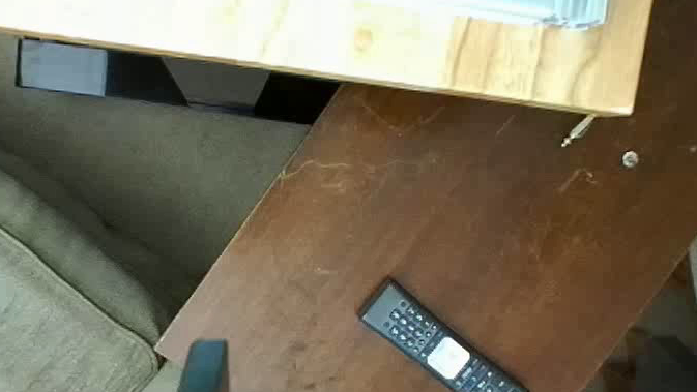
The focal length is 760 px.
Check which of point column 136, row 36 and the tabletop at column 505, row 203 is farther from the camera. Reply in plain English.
Looking at point column 136, row 36 and the tabletop at column 505, row 203, the one further back is the tabletop at column 505, row 203.
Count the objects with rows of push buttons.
Just one.
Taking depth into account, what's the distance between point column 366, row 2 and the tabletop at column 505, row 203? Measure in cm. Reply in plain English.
The distance of point column 366, row 2 from the tabletop at column 505, row 203 is about 33 cm.
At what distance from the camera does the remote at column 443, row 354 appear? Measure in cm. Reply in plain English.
From where the picture was taken, the remote at column 443, row 354 is about 75 cm away.
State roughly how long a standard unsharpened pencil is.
About 19 cm (7.5 inches).
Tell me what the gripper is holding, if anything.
The gripper doesn't appear to be holding anything.
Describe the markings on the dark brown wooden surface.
It is worn, with pale scratches and scuffs across it.
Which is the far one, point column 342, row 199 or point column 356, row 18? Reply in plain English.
Of the two, point column 342, row 199 and point column 356, row 18, the farther is point column 342, row 199.
